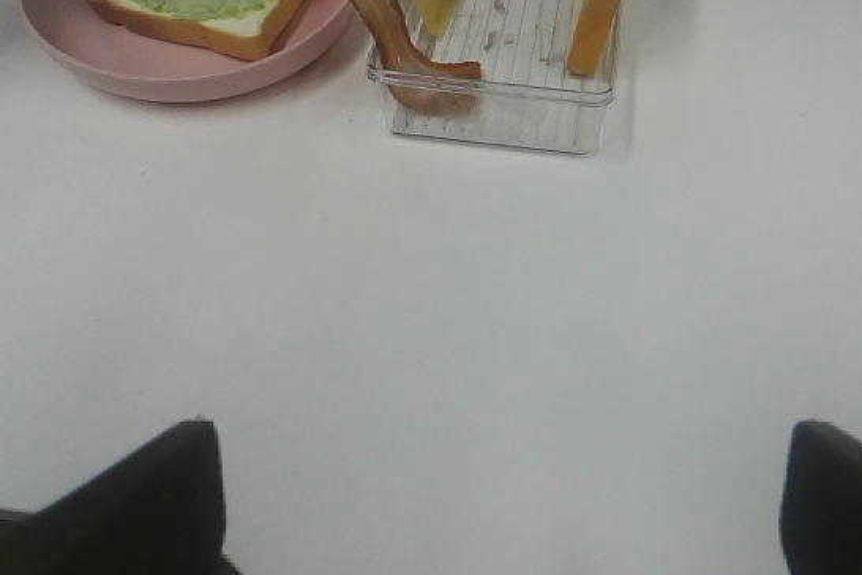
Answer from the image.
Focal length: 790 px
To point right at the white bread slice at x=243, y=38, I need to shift 14.3 centimetres to the left and 3.5 centimetres up.
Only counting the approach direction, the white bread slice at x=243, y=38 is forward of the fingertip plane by 37.6 centimetres.
